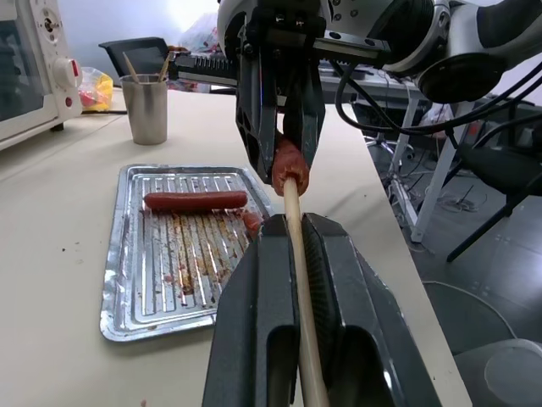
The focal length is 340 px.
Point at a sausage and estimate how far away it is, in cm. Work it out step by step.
Pixel: (166, 201)
Edge pixels: (145, 202), (246, 200)
Apparent size = sqrt((246 - 145)^2 + (202 - 200)^2) = 101 px
Physical size: about 9.3 cm
Depth = focal length * physical size / apparent size = 340 * 9.3 / 101 = 31.3 cm
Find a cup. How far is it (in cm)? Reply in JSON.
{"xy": [146, 97], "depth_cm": 45.6}
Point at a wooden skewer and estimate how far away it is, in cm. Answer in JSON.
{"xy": [313, 387], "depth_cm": 6.5}
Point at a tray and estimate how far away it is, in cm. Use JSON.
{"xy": [172, 262], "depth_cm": 24.8}
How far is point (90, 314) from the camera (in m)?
0.20
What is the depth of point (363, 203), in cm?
36.5
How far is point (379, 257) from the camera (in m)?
0.28
